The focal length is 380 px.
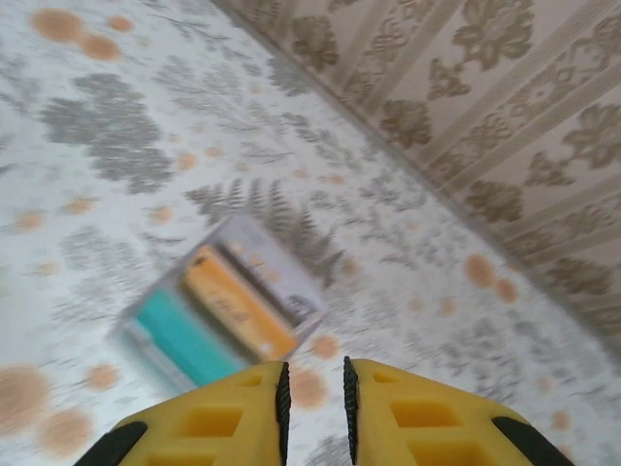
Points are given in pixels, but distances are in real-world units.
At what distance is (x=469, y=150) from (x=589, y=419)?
1.061ft

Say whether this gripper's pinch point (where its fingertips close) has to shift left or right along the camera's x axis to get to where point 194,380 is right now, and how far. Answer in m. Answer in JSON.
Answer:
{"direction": "left", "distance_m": 0.084}

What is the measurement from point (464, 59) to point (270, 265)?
269 mm

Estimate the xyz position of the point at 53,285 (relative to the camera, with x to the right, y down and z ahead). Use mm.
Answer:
(-193, 39, 278)

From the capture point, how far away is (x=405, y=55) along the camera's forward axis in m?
0.386

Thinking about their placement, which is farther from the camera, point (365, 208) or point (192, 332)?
point (365, 208)

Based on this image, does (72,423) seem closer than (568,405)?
Yes

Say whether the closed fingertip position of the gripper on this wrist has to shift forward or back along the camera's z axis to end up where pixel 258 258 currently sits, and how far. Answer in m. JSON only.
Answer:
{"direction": "forward", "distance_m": 0.181}

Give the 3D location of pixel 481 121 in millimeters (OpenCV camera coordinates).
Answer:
(174, -115, 390)

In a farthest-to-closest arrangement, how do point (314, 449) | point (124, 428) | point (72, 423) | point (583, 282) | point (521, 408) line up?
point (583, 282) > point (521, 408) > point (314, 449) > point (72, 423) > point (124, 428)

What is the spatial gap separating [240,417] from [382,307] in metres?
0.316

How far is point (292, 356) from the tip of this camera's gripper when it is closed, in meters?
0.241

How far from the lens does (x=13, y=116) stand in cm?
31.1

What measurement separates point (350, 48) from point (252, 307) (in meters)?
0.307

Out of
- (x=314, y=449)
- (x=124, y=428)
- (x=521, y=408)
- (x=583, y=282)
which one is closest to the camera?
(x=124, y=428)

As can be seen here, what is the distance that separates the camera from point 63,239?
11.48 inches

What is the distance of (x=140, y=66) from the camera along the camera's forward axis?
1.214ft

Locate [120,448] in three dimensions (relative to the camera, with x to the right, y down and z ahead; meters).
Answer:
(-0.030, 0.033, 0.058)

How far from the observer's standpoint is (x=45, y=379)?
0.843ft

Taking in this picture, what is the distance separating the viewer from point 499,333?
410 millimetres

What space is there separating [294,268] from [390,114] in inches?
10.22

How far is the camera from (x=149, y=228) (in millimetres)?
318

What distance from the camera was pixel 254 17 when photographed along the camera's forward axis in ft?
1.494

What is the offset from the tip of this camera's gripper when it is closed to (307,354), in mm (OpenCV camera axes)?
(-7, 70, 235)

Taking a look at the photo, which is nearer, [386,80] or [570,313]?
[386,80]

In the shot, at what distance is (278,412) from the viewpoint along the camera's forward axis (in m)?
0.082

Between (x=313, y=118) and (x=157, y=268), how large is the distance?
0.233m
